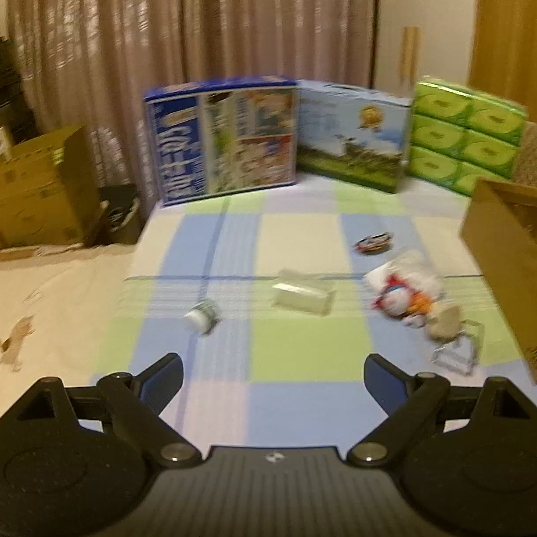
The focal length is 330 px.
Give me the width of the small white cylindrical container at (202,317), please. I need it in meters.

approximately 0.039m

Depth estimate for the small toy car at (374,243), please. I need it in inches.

approximately 19.6in

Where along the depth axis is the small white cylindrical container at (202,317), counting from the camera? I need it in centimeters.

approximately 38.3cm

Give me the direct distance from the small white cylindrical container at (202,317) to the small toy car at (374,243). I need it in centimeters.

approximately 28.8cm

